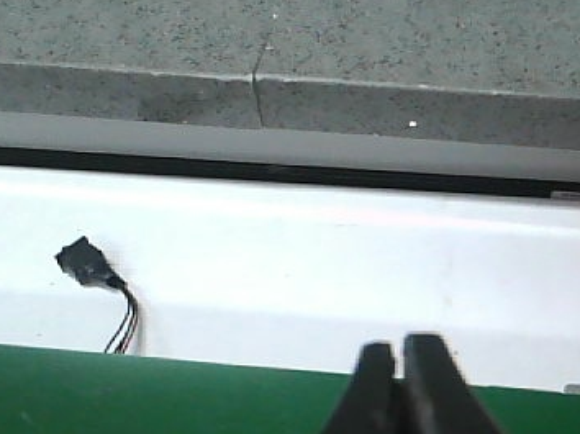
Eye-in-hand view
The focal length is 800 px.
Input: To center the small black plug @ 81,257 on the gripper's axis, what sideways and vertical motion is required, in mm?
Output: Left 185 millimeters, down 136 millimeters
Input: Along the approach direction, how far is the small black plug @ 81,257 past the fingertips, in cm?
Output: Roughly 33 centimeters
